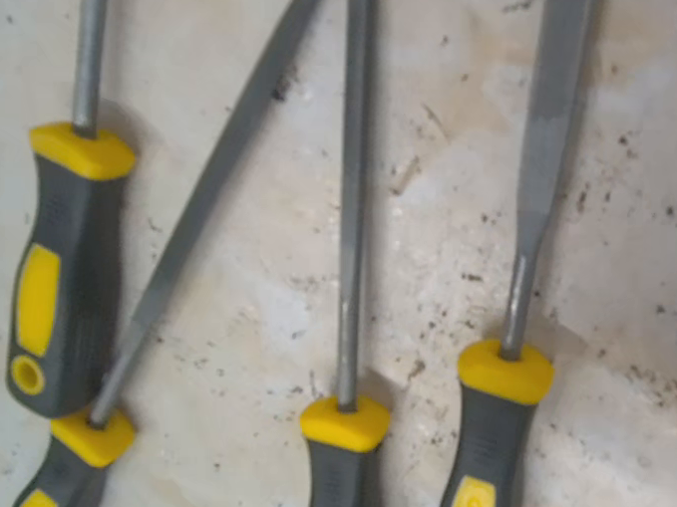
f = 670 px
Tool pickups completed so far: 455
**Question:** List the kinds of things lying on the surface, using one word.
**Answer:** Files

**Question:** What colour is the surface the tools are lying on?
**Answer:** Off-white with dark specks

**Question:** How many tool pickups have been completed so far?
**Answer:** 455 pickups

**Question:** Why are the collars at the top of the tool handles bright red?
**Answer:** The collars at the top of the handles are yellow, not red.

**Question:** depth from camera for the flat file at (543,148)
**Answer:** approx. 10.6 centimeters

